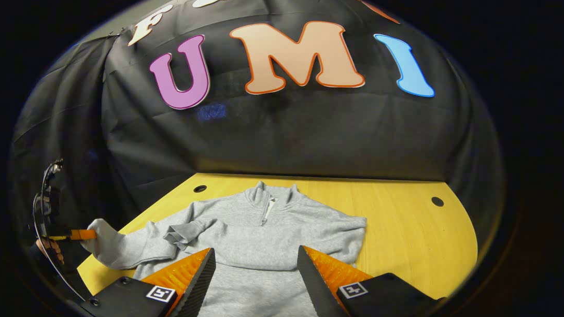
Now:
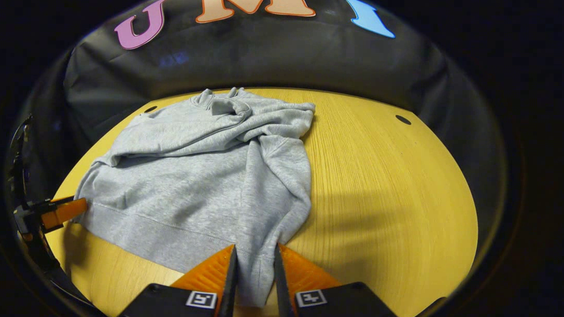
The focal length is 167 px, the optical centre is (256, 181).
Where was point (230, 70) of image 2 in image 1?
[281, 157]
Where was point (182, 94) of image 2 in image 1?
[231, 174]
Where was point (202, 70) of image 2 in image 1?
[253, 153]
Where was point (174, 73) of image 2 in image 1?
[223, 152]
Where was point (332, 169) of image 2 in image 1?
hidden
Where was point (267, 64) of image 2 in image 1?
[318, 154]
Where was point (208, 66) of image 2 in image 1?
[258, 150]
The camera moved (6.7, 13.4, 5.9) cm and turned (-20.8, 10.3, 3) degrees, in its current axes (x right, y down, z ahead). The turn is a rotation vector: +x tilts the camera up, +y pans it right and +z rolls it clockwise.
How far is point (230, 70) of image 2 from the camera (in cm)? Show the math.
Match in image 1: (281, 157)
Lens distortion: too large to triangulate
Depth ≈ 44.1 cm
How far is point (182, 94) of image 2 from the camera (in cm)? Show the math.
Match in image 1: (231, 174)
Lens distortion: too large to triangulate
Depth ≈ 53.7 cm
